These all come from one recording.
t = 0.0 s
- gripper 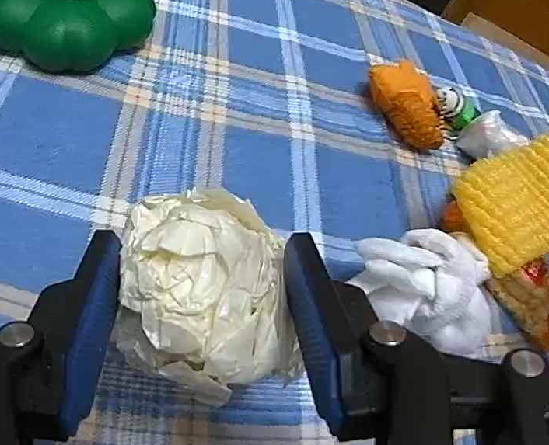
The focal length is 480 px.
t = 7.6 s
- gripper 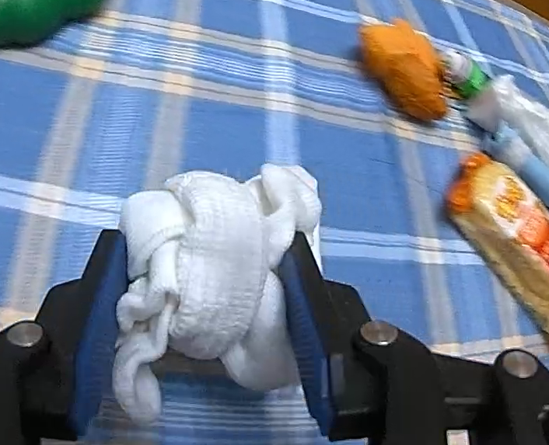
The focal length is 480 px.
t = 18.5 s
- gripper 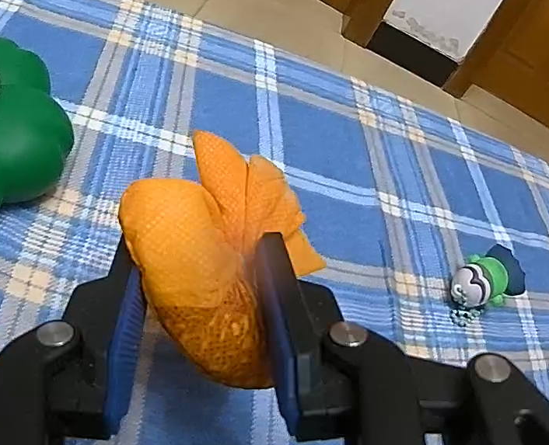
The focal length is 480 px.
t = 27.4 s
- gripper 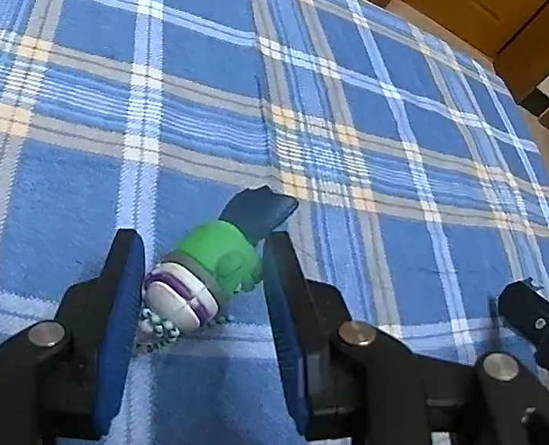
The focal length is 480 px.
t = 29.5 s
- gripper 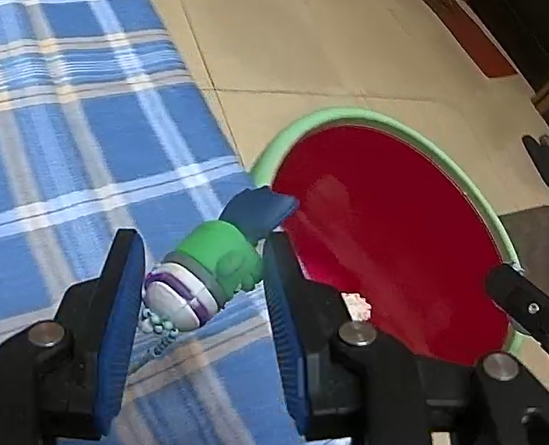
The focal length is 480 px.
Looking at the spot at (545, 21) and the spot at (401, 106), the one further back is the spot at (545, 21).
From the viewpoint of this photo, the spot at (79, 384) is 7.2 cm away.
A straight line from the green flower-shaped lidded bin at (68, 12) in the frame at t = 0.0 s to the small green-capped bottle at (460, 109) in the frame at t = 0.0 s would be 24.1 cm long.
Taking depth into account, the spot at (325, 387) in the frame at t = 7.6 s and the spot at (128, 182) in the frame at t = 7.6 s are 11.6 cm apart.
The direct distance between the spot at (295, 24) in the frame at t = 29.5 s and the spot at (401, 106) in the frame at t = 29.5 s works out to 43.3 cm.
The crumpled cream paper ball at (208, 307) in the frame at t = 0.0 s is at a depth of 10.9 cm.
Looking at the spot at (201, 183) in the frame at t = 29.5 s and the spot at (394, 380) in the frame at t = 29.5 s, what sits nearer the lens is the spot at (394, 380) in the frame at t = 29.5 s.
